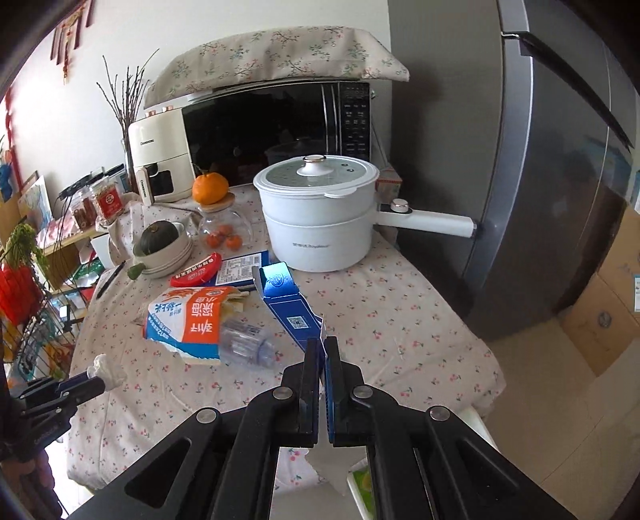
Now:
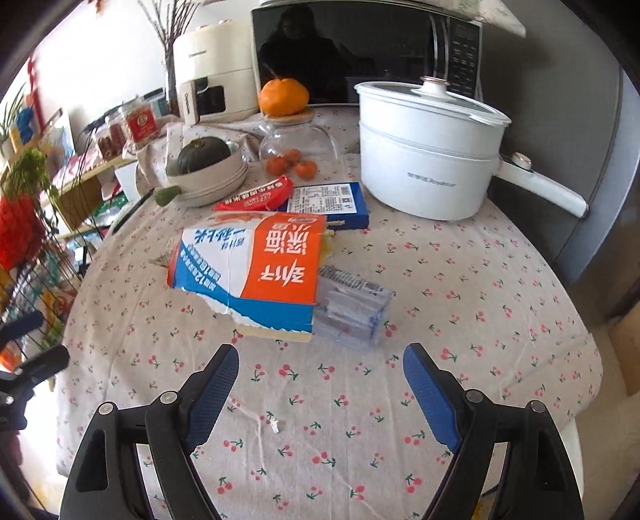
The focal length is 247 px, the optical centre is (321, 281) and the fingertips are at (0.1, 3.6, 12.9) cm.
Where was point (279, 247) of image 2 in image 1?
[199, 312]
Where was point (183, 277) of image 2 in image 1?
[151, 332]
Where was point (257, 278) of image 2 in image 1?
[189, 330]
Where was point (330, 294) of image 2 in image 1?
[233, 338]
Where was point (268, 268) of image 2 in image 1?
[194, 325]
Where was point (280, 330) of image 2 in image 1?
[203, 358]
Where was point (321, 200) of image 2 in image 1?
[239, 270]
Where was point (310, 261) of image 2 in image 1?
[215, 319]
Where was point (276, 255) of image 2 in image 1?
[197, 317]
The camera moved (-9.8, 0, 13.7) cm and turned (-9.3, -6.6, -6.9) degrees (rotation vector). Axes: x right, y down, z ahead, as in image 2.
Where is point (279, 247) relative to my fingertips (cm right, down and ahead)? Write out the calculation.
Match in image 1: (199, 312)
Lens distortion: too large to triangulate
Depth ≈ 18.2 cm
Right of the camera = (x - centre x) × depth / focal length = (279 - 321) × 18.2 / 247 = -3.1 cm
Down from the camera = (y - centre y) × depth / focal length = (247 - 281) × 18.2 / 247 = -2.5 cm
From the fingertips = (right, down, depth) - fingertips = (-3.1, -2.5, 18.2) - (0.1, 3.6, 12.9) = (-3.2, -6.1, 5.3) cm
Would closing now pinch that exact spot? no
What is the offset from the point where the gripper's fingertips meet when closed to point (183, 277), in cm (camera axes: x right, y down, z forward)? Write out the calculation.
Match in image 1: (151, 332)
Lens distortion: too large to triangulate
Depth ≈ 18.2 cm
Right of the camera ≈ -11.5 cm
Down from the camera ≈ -0.4 cm
From the fingertips = (right, down, depth) - fingertips = (-11.5, -0.4, 18.2) - (0.1, 3.6, 12.9) = (-11.6, -4.0, 5.3) cm
Would closing now pinch that exact spot? no
